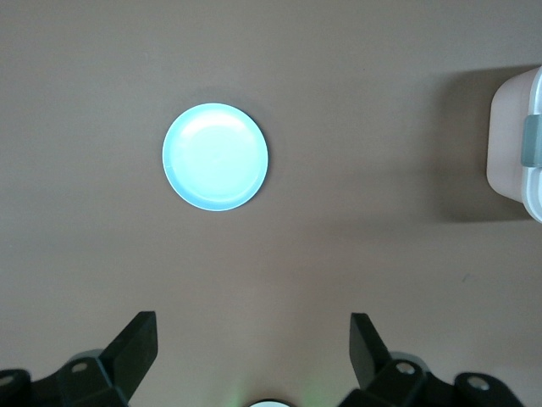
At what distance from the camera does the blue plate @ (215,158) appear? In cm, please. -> It's about 57.8 centimetres away.
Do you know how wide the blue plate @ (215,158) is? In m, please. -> My estimate is 0.183 metres.
